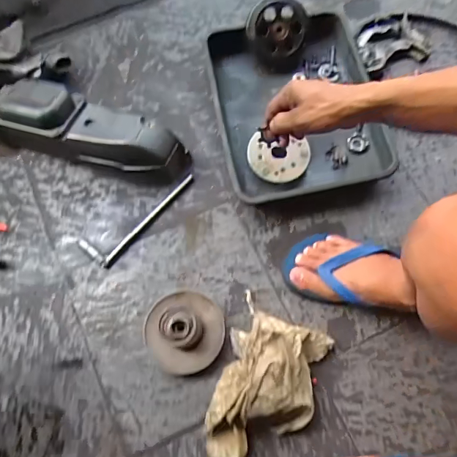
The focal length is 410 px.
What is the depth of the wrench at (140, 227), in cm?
69.2
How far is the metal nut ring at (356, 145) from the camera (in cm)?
71.9
